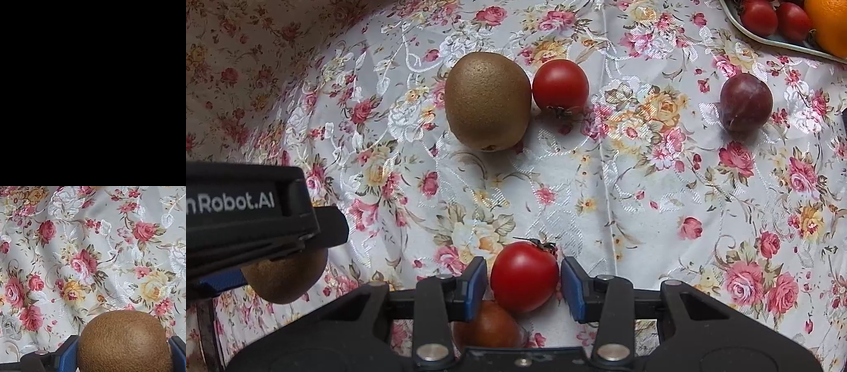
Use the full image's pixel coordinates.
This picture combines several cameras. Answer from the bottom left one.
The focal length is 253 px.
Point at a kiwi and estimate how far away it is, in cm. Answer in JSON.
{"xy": [125, 354], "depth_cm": 11.7}
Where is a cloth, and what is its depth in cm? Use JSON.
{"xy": [90, 224], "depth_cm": 25.1}
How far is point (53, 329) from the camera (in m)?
0.224
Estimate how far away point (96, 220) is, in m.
0.255
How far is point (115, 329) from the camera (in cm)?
12.4
